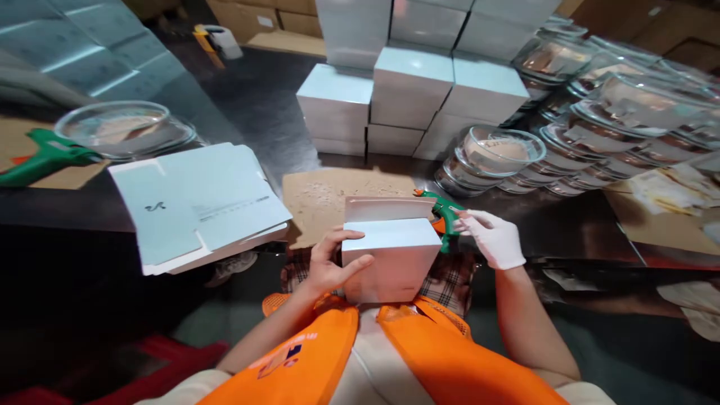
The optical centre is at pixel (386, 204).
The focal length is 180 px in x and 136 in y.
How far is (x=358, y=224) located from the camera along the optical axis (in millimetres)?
269

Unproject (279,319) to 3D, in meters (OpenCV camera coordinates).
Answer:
(-0.159, 0.227, 0.265)

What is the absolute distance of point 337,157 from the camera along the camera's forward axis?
0.526 m

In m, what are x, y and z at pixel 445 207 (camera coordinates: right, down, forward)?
(0.139, 0.012, 0.426)

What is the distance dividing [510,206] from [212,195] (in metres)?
0.863

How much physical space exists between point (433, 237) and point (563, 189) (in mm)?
562

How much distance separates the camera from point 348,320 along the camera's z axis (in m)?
0.270

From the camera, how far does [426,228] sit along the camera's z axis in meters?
0.271

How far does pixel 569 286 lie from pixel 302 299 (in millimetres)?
1621

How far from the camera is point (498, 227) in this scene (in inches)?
10.99

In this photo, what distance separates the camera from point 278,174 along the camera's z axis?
513mm

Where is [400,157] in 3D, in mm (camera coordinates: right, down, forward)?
(45, -200, 575)

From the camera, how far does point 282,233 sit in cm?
38.5

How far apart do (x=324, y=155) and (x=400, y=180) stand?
0.251m

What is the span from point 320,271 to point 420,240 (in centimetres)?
14.9

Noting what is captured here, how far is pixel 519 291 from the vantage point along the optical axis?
261 mm

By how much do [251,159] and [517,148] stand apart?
573 mm

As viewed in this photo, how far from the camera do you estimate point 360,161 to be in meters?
0.538
